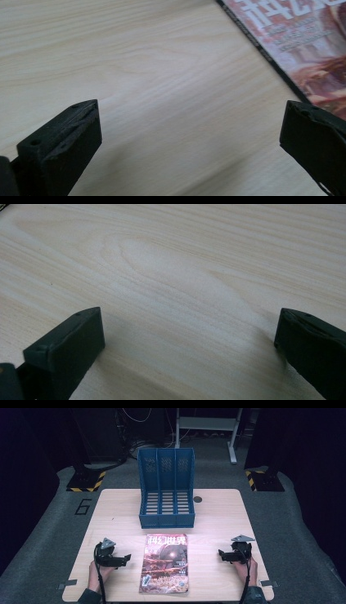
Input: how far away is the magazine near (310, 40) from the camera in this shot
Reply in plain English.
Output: It's roughly 16.1 cm from the lens.
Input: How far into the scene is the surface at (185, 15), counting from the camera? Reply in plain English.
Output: Close to 16.5 cm.
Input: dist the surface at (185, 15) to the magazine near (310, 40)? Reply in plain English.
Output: I get 11.3 cm.
